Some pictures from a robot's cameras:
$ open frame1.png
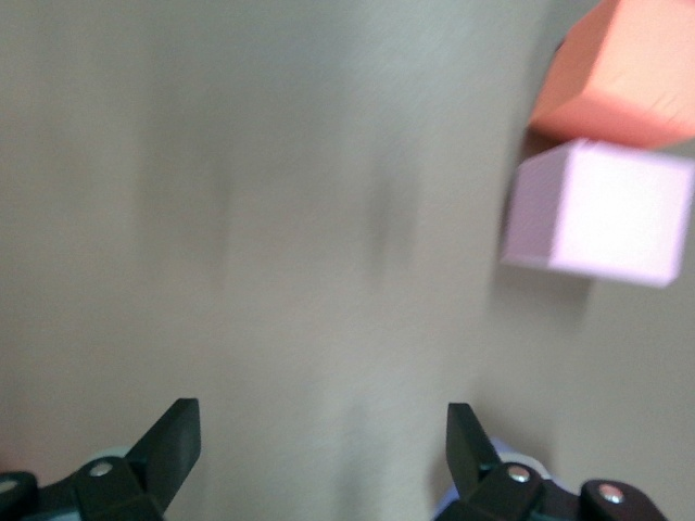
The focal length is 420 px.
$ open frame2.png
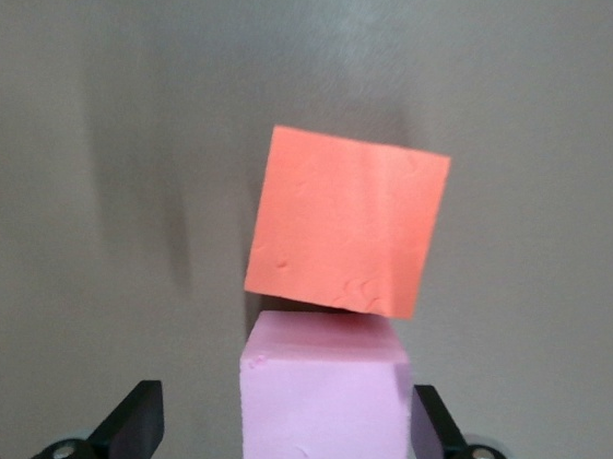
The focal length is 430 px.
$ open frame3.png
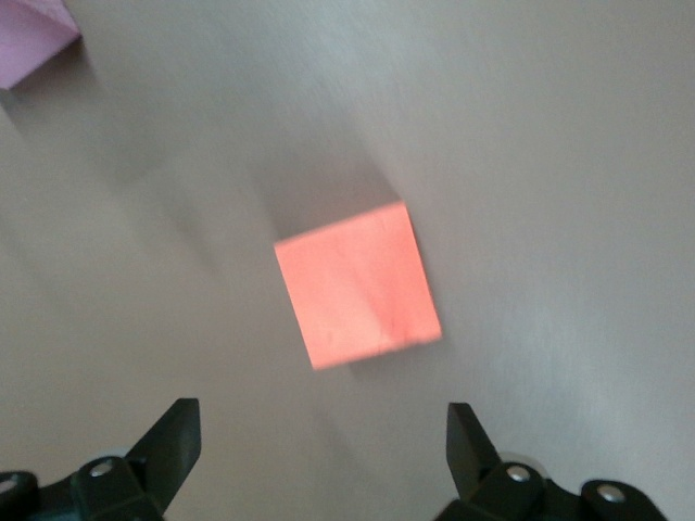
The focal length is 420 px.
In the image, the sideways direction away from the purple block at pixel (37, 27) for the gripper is right.
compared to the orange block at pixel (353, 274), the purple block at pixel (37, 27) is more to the left in this shot.
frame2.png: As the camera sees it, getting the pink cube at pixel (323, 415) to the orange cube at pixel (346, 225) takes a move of 0.8cm right, 6.9cm up and 0.7cm back.
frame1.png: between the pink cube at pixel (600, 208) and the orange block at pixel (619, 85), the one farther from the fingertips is the orange block.
